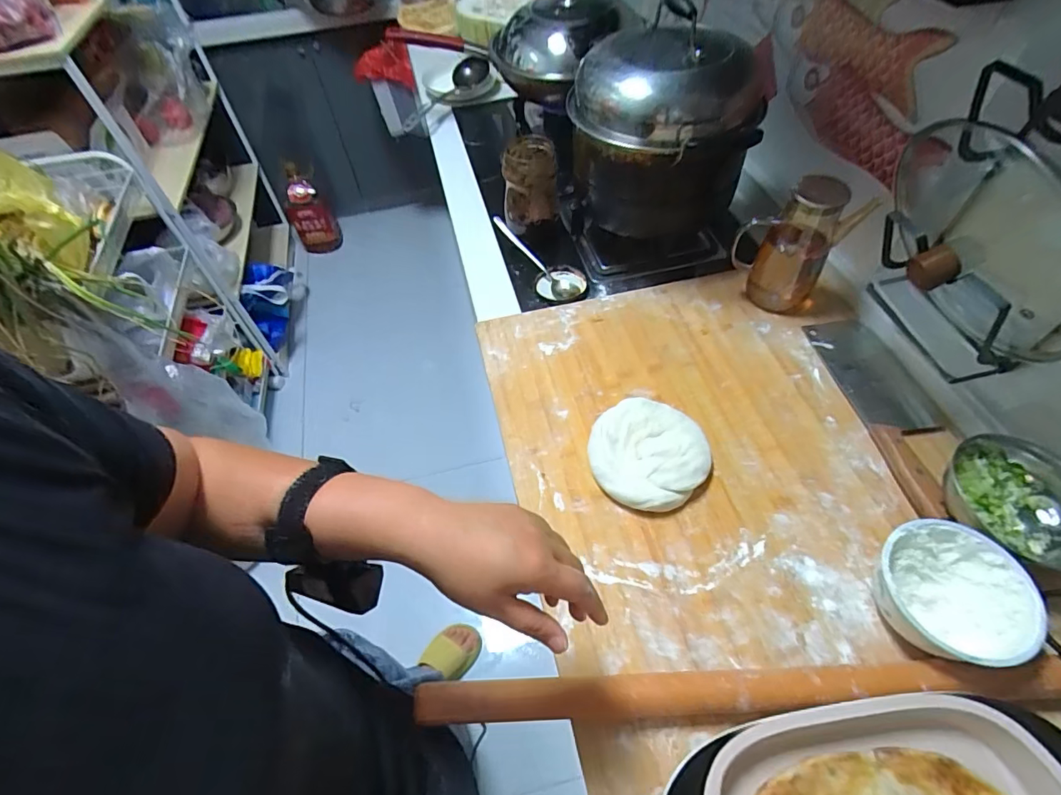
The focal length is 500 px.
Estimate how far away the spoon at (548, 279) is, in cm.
82.8
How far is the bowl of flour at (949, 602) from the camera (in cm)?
47.1
